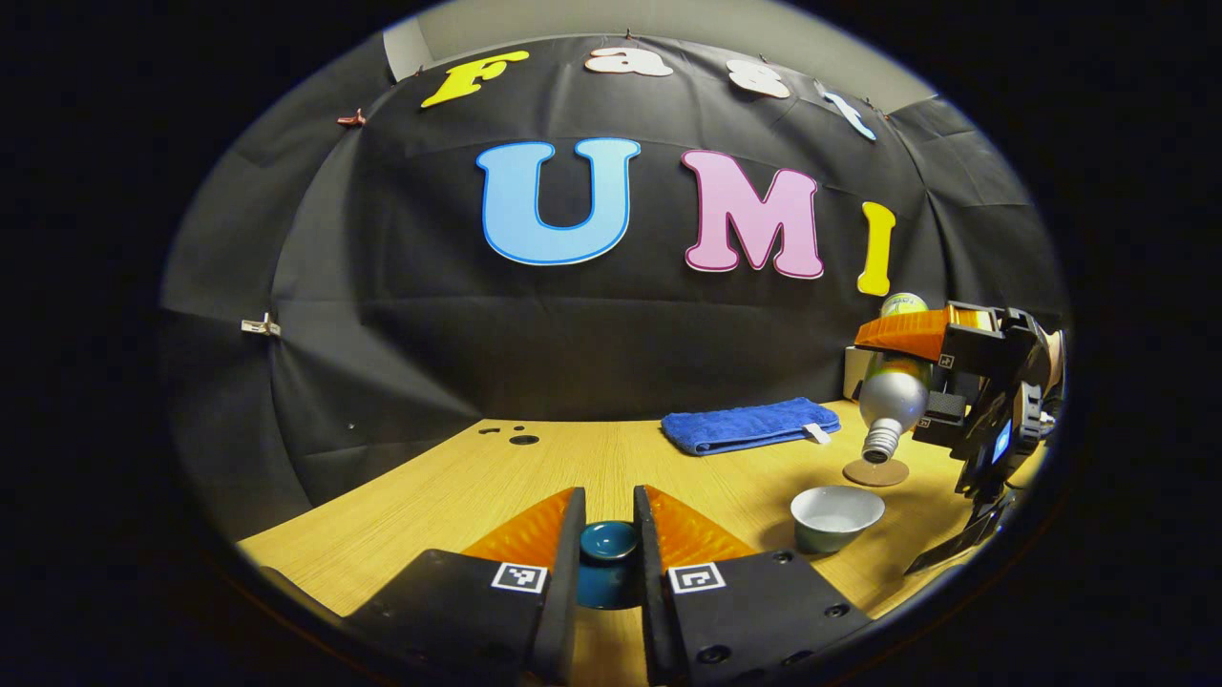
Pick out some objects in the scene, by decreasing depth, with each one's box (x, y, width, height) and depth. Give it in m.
pink letter: [681, 150, 142, 129]; 0.539 m
blue letter: [476, 138, 165, 127]; 0.520 m
blue towel: [662, 398, 178, 57]; 0.473 m

